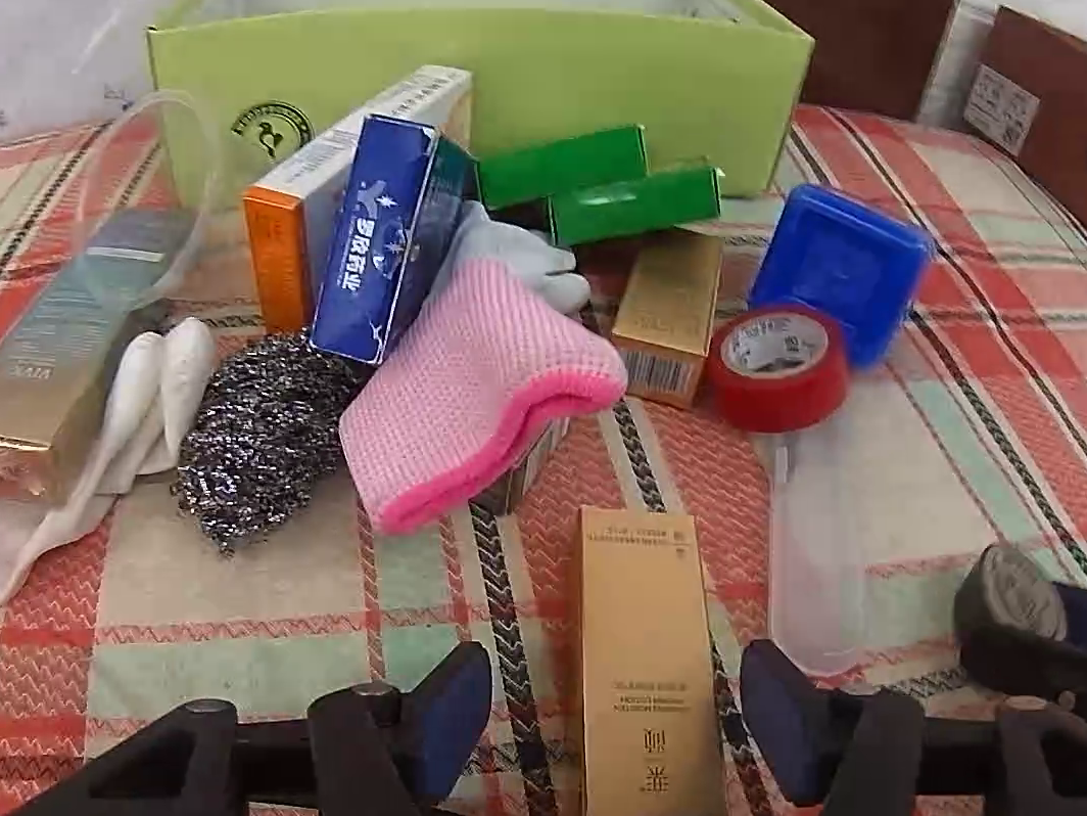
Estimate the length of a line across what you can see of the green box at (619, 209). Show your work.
Real size ~ 6.2 cm
Edge pixels: (550, 224), (719, 188)
Size in pixels = sqrt((719 - 550)**2 + (224 - 188)**2) = 173 px
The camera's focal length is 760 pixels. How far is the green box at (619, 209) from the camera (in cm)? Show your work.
Depth = focal length * real size / size in pixels = 760 * 6.2 / 173 = 27.2 cm
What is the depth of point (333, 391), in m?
0.191
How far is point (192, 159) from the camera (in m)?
0.260
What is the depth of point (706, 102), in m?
0.302
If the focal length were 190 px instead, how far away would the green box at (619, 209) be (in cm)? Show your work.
Depth = focal length * real size / size in pixels = 190 * 6.2 / 173 = 6.8 cm
